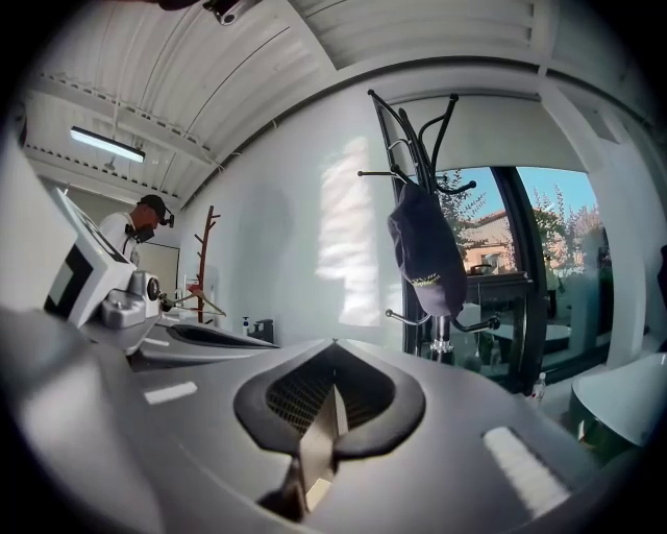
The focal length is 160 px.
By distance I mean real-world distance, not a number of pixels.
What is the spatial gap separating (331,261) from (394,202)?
0.39 meters

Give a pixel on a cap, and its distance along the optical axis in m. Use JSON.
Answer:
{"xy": [426, 255], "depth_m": 0.249}

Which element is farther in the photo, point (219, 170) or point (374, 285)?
point (219, 170)

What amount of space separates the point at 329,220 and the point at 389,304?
0.48 m

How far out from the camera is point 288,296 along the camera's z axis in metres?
0.83

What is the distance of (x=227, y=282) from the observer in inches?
44.71

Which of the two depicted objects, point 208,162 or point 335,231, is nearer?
point 335,231

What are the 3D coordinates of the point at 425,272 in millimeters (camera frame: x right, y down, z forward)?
(160, 16, 257)

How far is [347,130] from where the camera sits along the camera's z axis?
0.82 m

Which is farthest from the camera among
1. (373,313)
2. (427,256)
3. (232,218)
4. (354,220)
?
(232,218)

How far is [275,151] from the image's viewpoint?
1129 millimetres

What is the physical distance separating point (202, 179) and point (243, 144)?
40.60 inches

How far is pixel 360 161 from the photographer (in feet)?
2.45

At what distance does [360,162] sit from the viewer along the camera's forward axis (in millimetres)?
746

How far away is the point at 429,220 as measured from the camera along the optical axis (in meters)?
0.25

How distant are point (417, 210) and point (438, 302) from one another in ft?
0.61

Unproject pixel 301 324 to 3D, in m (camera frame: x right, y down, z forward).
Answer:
(-0.171, 0.309, 0.759)

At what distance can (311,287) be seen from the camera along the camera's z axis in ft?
2.52
